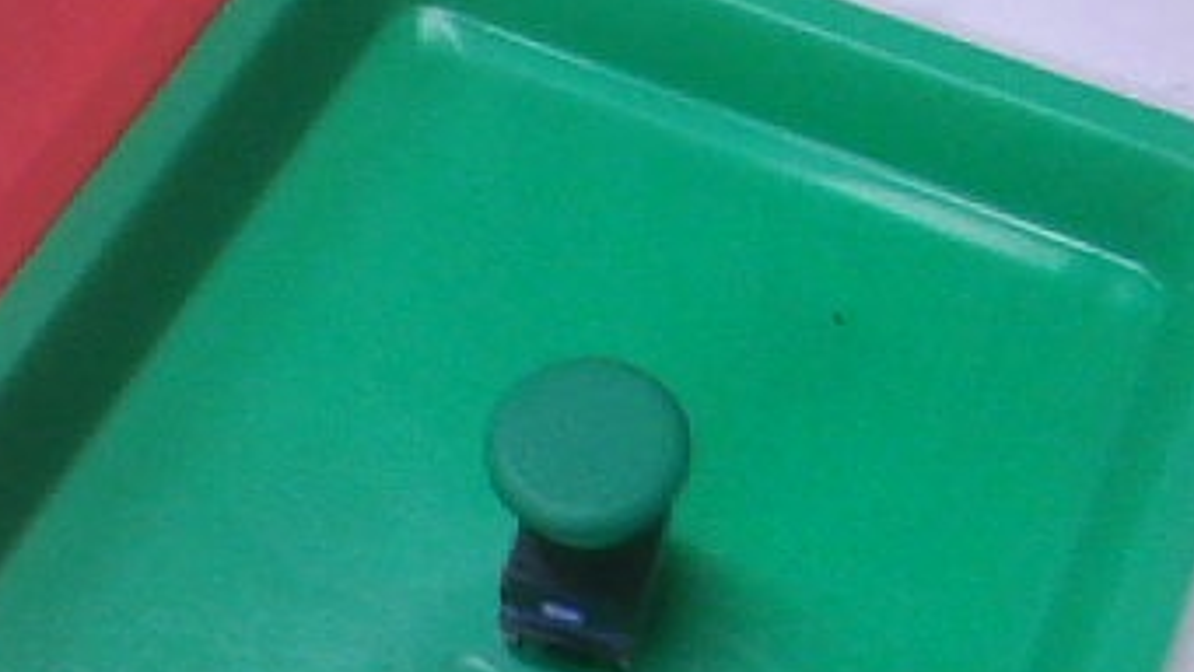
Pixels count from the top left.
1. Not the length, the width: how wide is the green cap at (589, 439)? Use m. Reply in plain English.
About 0.036m.
